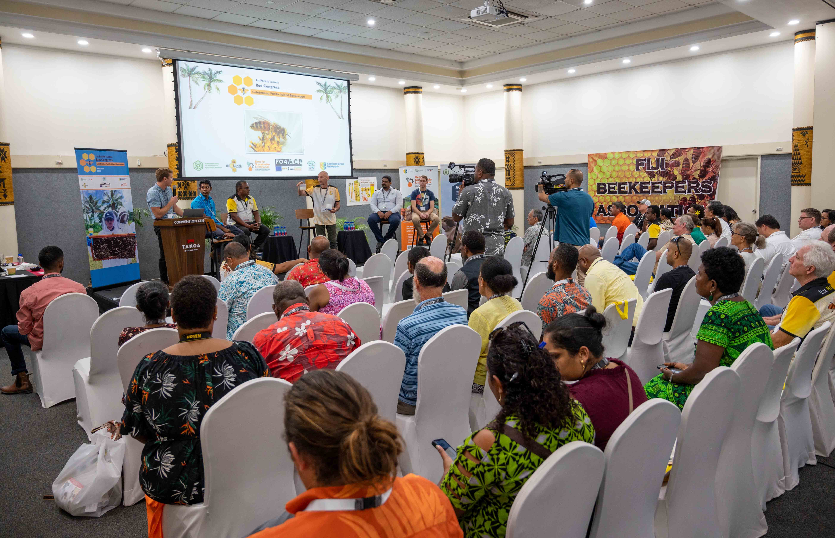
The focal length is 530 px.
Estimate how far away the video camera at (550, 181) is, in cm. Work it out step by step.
Edges: (537, 183), (565, 183)
Real size ≈ 32.2 cm
Apparent size = 565 - 537 = 28 px
Depth = focal length · real size / apparent size = 530 · 32.2 / 28 = 609.5 cm
